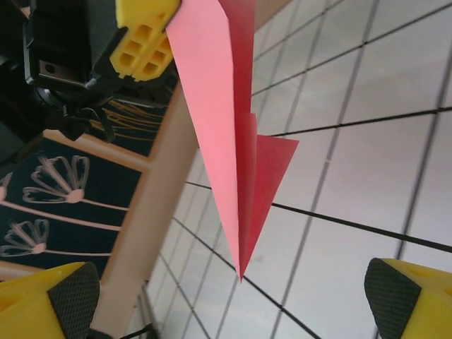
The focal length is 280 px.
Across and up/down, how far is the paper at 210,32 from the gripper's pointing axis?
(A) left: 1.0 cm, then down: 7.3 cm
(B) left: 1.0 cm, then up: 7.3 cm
(B)

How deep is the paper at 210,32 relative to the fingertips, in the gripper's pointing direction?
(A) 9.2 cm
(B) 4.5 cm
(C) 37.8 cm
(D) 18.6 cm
(A)

